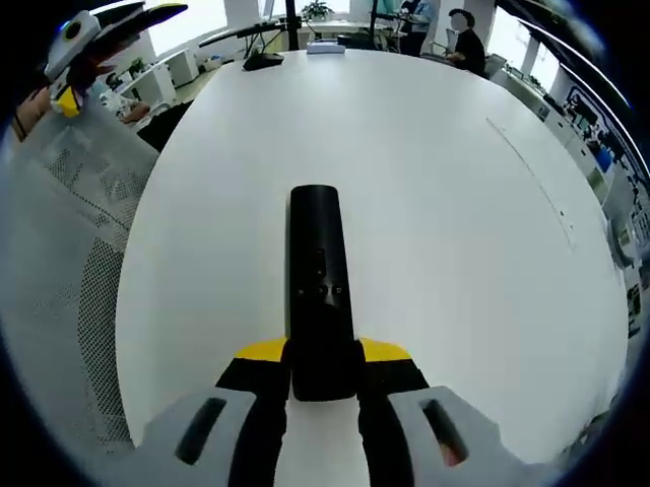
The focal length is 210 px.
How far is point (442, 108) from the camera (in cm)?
27.3
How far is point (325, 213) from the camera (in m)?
0.15
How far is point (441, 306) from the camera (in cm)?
13.3
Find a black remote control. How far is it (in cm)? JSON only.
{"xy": [323, 347], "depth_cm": 10.9}
